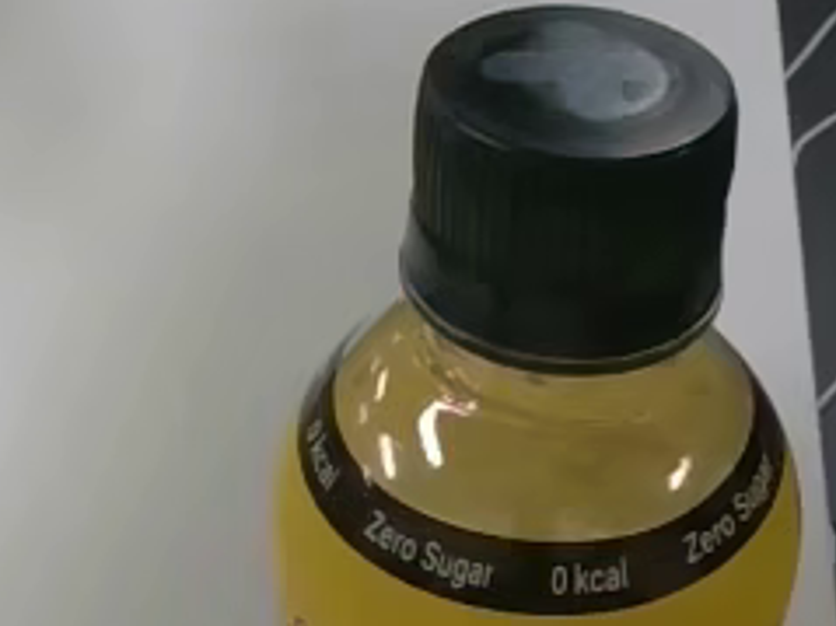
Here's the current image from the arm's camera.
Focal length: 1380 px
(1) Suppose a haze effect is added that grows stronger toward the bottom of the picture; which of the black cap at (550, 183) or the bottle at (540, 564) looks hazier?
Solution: the bottle
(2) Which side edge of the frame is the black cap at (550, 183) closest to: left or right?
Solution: right
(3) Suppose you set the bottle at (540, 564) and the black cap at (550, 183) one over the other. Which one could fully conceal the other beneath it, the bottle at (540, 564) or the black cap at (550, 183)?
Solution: the bottle
